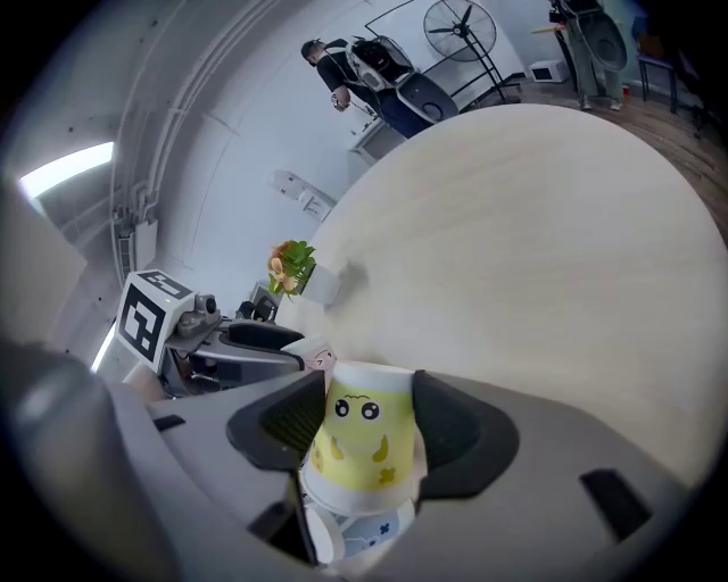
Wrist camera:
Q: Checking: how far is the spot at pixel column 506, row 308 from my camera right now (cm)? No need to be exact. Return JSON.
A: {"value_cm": 12}
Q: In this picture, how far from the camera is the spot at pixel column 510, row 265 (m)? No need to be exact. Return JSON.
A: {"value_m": 0.13}
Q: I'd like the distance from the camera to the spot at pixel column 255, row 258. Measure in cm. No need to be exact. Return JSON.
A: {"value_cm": 260}
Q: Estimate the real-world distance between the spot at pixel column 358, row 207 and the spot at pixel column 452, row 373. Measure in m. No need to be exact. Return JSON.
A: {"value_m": 0.45}
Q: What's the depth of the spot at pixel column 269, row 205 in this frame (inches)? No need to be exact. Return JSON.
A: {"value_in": 84}
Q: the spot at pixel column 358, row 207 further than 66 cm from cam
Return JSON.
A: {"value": false}
